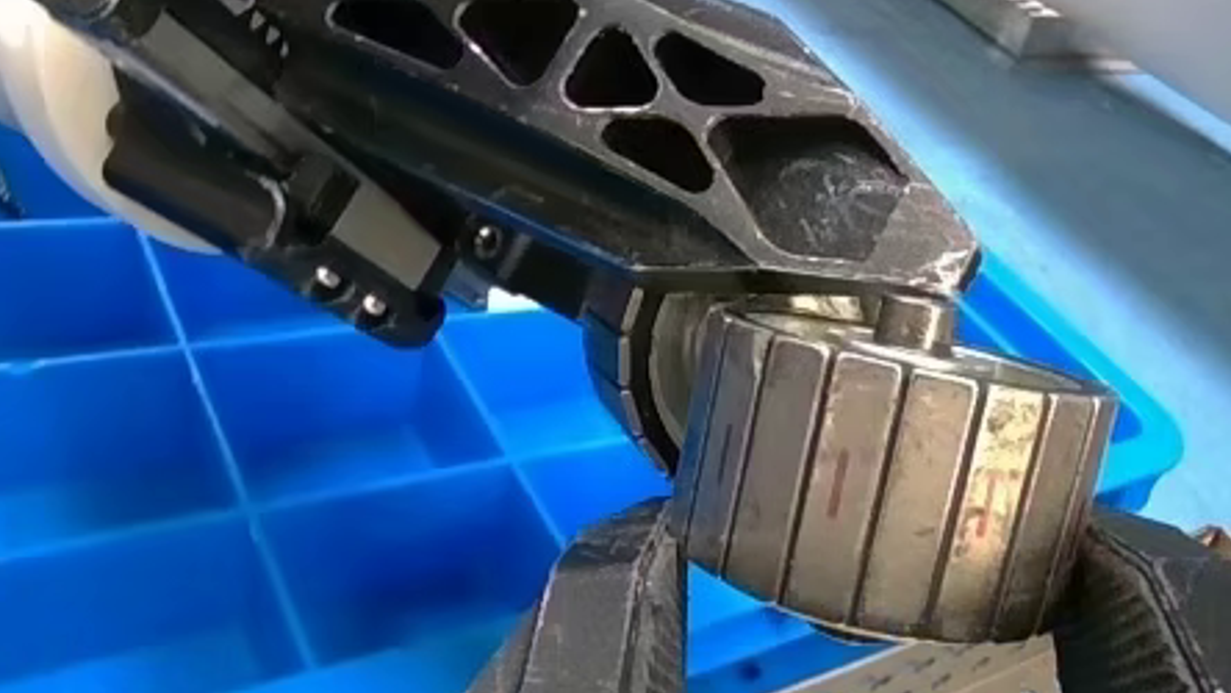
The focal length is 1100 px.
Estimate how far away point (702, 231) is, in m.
0.094
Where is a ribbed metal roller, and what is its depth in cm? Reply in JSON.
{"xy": [885, 480], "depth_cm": 8.1}
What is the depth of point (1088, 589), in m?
0.088
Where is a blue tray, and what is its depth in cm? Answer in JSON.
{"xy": [203, 541], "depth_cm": 20.4}
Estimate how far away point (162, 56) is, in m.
0.101
